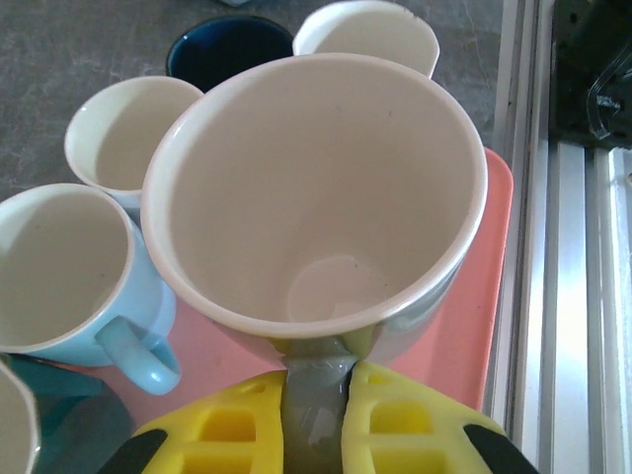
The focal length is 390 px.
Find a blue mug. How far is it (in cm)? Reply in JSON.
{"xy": [220, 48], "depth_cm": 28.8}
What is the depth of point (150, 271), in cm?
19.2
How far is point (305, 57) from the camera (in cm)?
10.9
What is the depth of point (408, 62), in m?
0.236
